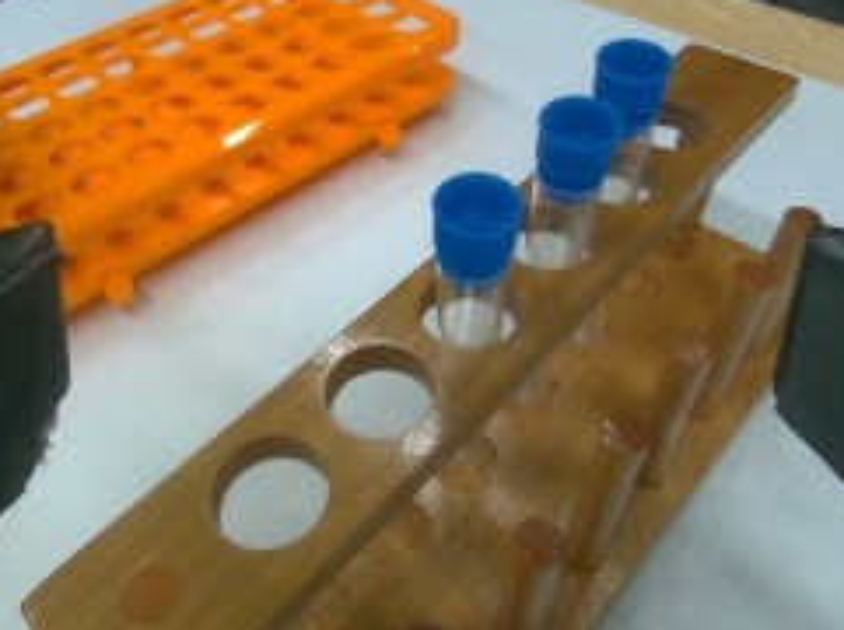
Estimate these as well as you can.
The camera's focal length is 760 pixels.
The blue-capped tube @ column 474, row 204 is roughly 1.3 cm across.
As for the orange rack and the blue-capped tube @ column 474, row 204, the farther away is the orange rack.
